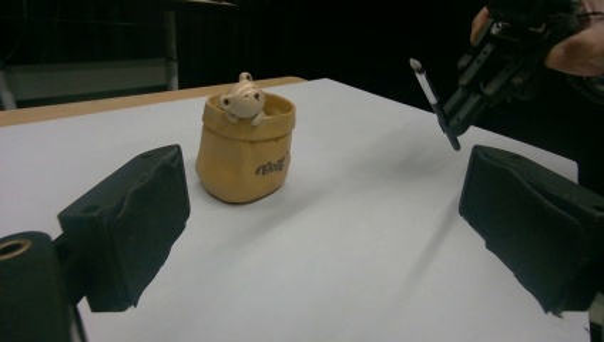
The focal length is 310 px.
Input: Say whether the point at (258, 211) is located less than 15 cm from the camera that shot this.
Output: no
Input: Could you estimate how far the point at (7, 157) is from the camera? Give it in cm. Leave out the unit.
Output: 27.5
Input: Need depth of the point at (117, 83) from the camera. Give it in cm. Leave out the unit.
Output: 160.8
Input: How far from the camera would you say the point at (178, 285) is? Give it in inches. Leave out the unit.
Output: 7.4
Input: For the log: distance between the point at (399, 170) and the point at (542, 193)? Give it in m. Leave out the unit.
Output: 0.314
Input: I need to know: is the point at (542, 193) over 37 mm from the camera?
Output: yes
